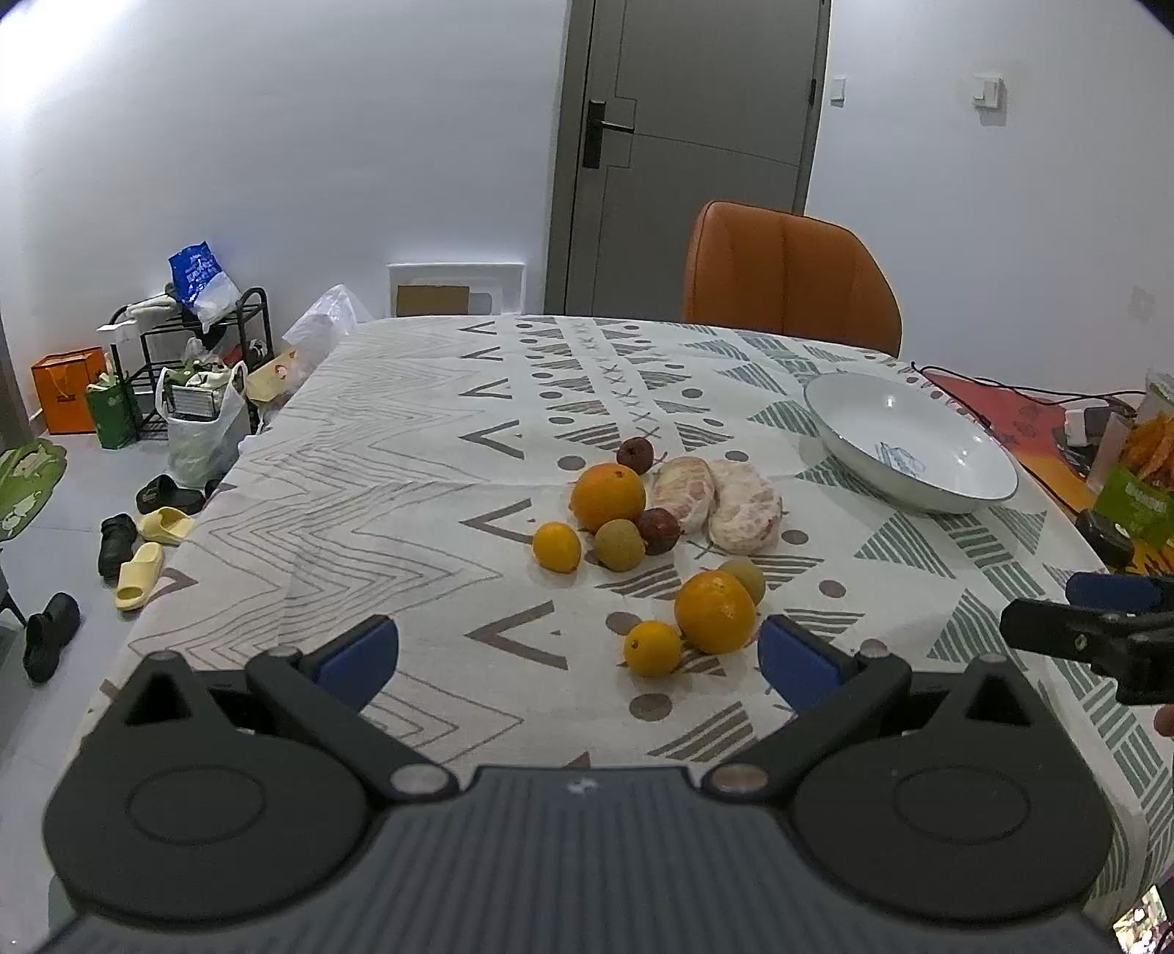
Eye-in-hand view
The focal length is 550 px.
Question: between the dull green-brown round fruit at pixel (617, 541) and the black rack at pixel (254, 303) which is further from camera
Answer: The black rack is the farther one.

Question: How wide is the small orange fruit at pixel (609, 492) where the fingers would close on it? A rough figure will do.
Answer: About 4 cm, judging by the image.

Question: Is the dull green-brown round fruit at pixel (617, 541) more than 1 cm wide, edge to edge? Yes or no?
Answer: Yes.

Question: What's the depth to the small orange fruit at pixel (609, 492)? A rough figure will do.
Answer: It's roughly 29 cm from the lens.

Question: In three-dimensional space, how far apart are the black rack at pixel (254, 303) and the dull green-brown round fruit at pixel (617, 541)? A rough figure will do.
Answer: approx 189 cm

